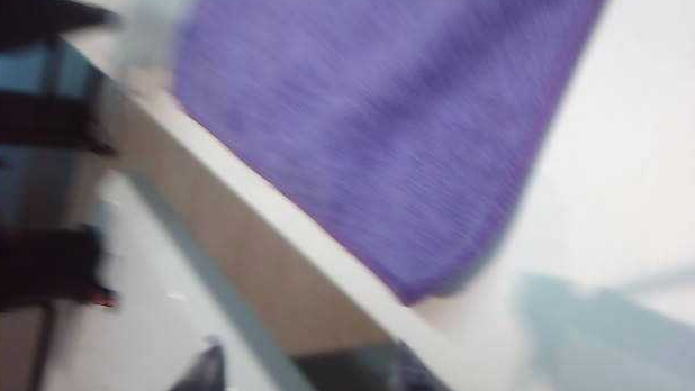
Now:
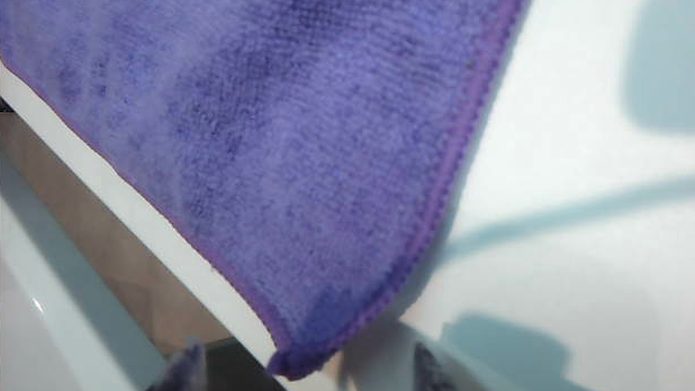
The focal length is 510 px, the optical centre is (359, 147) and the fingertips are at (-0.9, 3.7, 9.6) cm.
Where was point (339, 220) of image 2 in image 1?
[439, 209]
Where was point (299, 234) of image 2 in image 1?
[411, 221]
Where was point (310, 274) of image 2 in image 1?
[417, 247]
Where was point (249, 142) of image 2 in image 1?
[380, 160]
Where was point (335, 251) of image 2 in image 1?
[436, 230]
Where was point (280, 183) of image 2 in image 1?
[399, 187]
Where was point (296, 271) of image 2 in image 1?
[406, 246]
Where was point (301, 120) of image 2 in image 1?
[419, 145]
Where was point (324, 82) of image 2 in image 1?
[437, 120]
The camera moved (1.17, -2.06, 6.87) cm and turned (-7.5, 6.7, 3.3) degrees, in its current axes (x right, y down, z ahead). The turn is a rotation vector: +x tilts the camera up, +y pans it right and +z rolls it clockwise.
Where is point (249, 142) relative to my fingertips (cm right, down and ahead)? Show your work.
In image 1: (380, 160)
Lens distortion: small
With the camera's turn undone = (380, 160) rotated by (7.5, -6.7, -3.3) degrees = (319, 93)
Shift in x = 319 - 249 = 70 px
Pixels from centre = 319 - 359 = -40 px
Depth = (focal length * move right - pixels from centre * move ahead) / shift = (510 * 1.17 - (-40) * 6.87) / 70 = (596.7 - (-274.8)) / 70 = 871.5 / 70 = 12.4 cm
Right of the camera = (x - centre x) * depth / focal length = (249 - 359) * 12.4 / 510 = -2.7 cm
Down from the camera = (y - centre y) * depth / focal length = (142 - 147) * 12.4 / 510 = -0.1 cm
Offset = (right, down, depth) - fingertips = (-2.7, -0.1, 12.4) - (-0.9, 3.7, 9.6) = (-1.8, -3.8, 2.8) cm
Between the fingers? no
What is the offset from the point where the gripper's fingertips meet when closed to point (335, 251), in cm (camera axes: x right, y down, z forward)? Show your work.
In image 1: (436, 230)
Lens distortion: small
With the camera's turn undone = (436, 230) rotated by (7.5, -6.7, -3.3) degrees = (378, 159)
Shift in y = 159 - 251 = -92 px
Pixels from centre = 159 - 147 = 12 px
Depth = (focal length * move down - pixels from centre * move ahead) / shift = (510 * (-2.06) - 12 * 6.87) / (-92) = (-1050.6 - 82.44) / (-92) = -1133.04 / (-92) = 12.3 cm
Right of the camera = (x - centre x) * depth / focal length = (335 - 359) * 12.3 / 510 = -0.6 cm
Down from the camera = (y - centre y) * depth / focal length = (251 - 147) * 12.3 / 510 = 2.5 cm
Offset = (right, down, depth) - fingertips = (-0.6, 2.5, 12.3) - (-0.9, 3.7, 9.6) = (0.3, -1.2, 2.7) cm
Between the fingers? no
